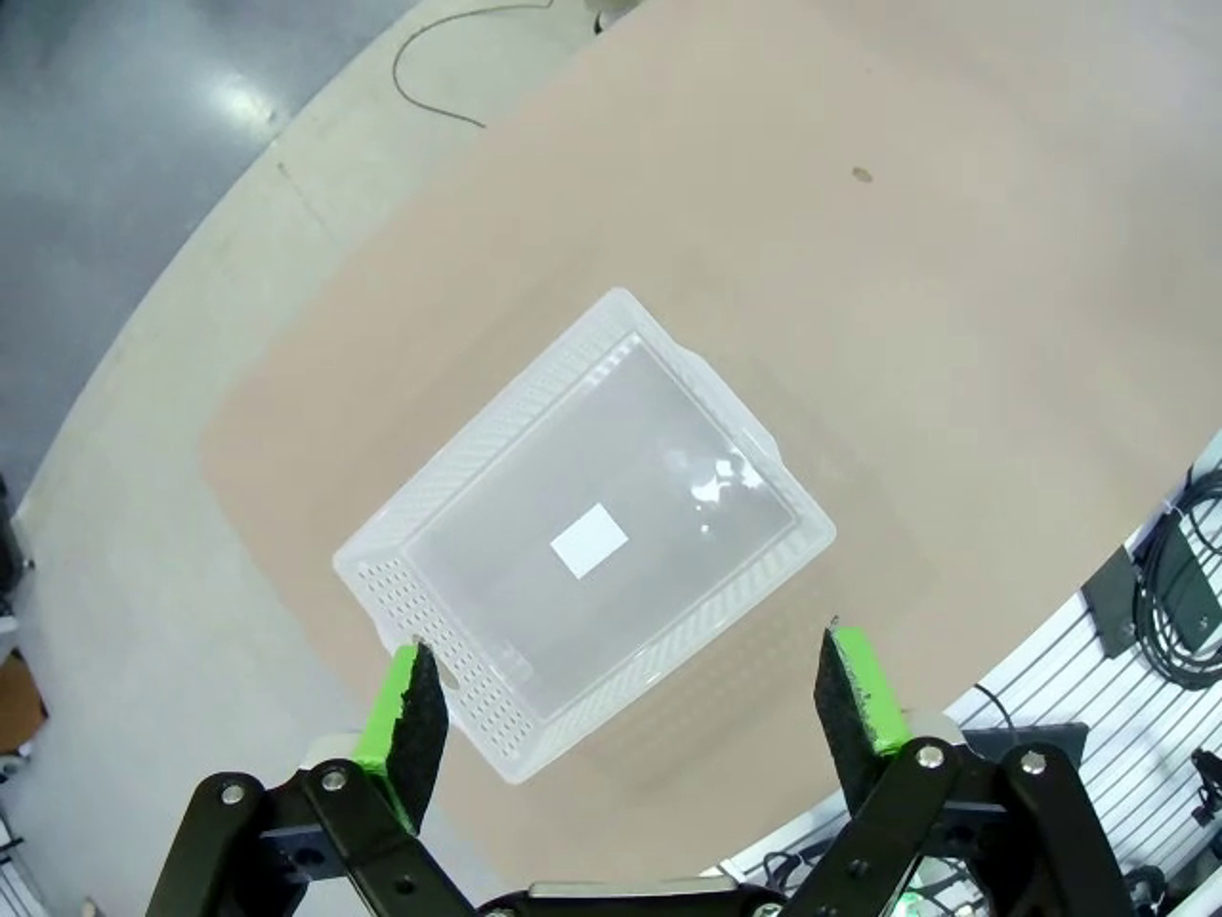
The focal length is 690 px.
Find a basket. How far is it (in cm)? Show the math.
Location: (476, 436)
Opposite edges: (470, 420), (685, 661)
Size in pixels = sqrt((685 - 470)^2 + (661 - 420)^2) = 323 px
Physical size: about 21.5 cm
Depth = focal length * physical size / size in pixels = 690 * 21.5 / 323 = 45.9 cm
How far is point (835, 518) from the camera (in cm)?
48.5
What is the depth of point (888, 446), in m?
0.477
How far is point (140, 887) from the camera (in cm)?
172.7
